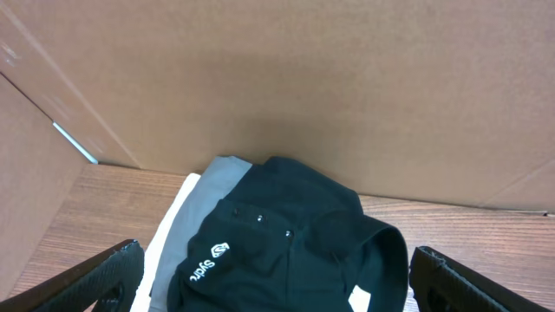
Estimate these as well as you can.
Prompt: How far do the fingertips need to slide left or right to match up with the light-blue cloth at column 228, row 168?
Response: 3.1 in to the left

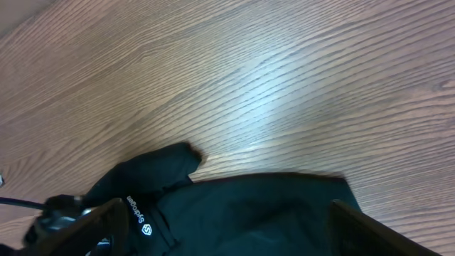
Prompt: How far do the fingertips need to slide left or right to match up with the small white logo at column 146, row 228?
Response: 5.5 in to the left

